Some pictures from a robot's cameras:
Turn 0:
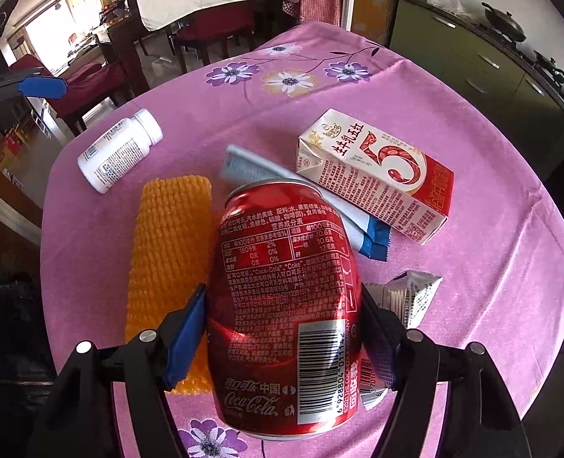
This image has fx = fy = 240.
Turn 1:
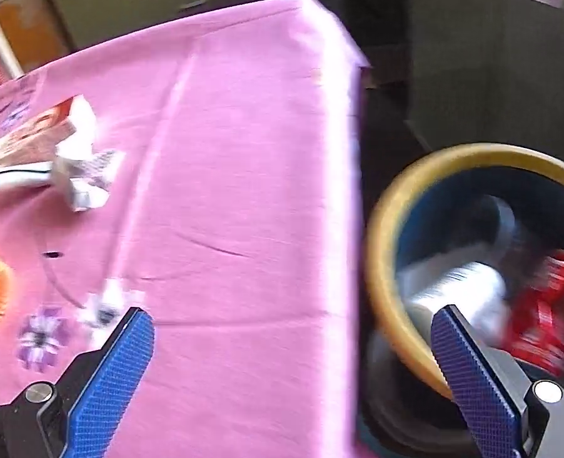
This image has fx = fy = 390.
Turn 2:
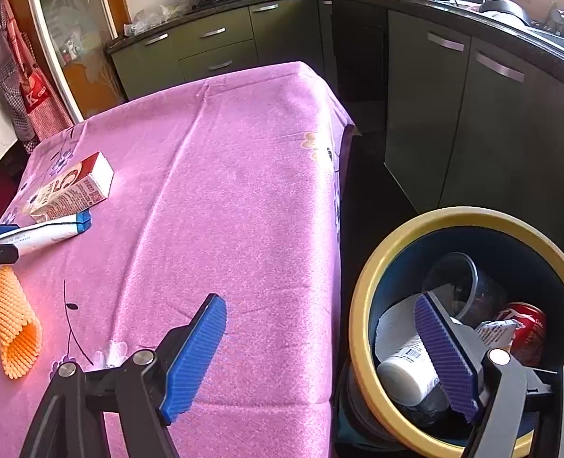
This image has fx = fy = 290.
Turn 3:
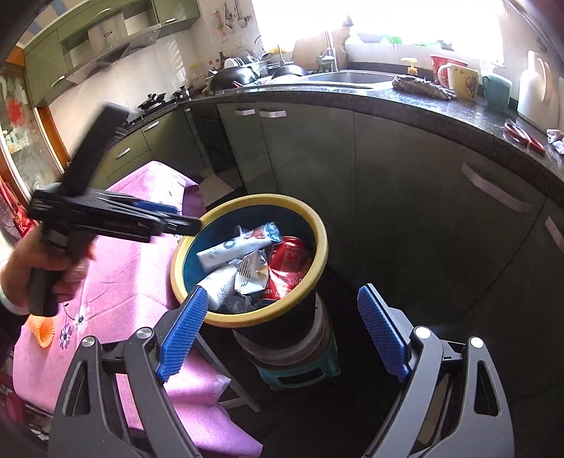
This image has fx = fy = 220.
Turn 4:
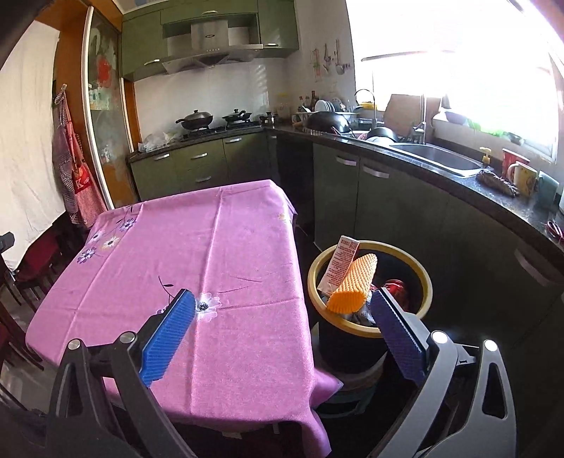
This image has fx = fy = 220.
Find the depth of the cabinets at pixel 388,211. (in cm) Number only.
69.5

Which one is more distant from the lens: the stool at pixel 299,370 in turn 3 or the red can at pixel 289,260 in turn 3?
stool

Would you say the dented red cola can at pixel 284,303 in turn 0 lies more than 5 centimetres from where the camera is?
yes

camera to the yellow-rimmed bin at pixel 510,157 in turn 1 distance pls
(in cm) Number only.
29.1

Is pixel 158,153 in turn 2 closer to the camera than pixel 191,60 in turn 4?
yes

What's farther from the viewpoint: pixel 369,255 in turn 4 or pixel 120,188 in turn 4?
pixel 120,188 in turn 4

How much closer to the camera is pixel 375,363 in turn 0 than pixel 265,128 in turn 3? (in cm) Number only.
61.0

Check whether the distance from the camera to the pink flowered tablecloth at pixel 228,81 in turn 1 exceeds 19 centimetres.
yes

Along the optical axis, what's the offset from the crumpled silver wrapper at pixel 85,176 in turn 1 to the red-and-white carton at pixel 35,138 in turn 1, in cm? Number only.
5.1

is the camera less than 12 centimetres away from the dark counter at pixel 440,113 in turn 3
no

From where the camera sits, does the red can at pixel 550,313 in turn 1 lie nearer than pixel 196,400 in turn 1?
no

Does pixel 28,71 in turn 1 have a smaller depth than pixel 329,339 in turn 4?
no

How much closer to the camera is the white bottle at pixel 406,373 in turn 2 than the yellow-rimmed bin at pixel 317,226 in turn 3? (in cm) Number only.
11.4

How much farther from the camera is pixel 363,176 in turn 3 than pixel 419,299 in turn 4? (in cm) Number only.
13.4

